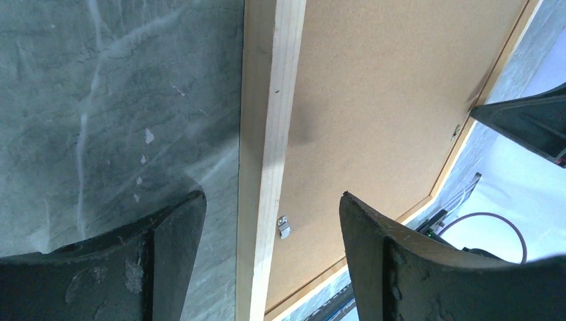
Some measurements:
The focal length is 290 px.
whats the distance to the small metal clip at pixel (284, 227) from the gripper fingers ~5.7 cm
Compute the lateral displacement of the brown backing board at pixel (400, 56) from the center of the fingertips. 8.1 cm right
